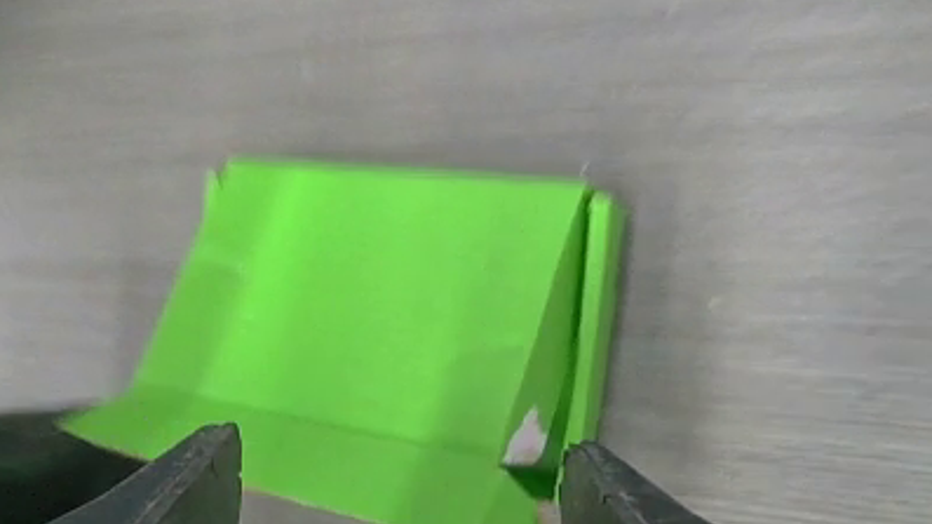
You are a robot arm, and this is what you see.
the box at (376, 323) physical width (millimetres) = 130
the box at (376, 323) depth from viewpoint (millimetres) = 248
